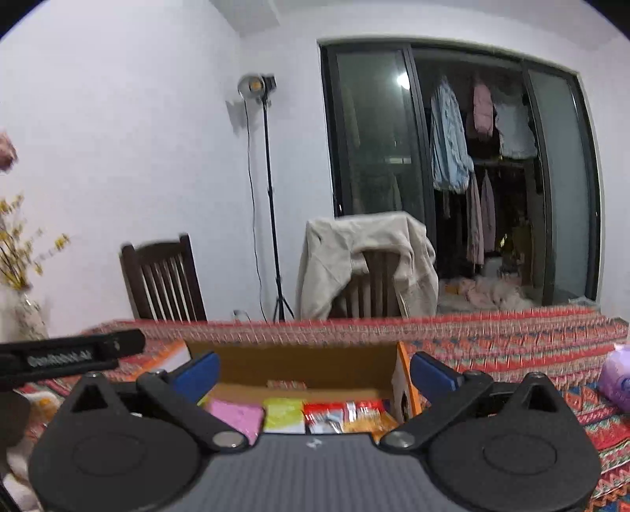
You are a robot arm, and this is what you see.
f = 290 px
The depth of pixel [249, 314] is 177 cm.
The depth of pixel [120, 136] is 77 cm.
The depth of pixel [210, 210] is 140 cm.
The depth of pixel [250, 64] is 160 cm.
The depth of pixel [238, 263] is 166 cm.
The depth of pixel [364, 227] is 114 cm.
Along the camera's viewing axis, pixel [256, 220] is 179 cm out.
The estimated distance from pixel [238, 263] to pixel [249, 314] is 33 cm.
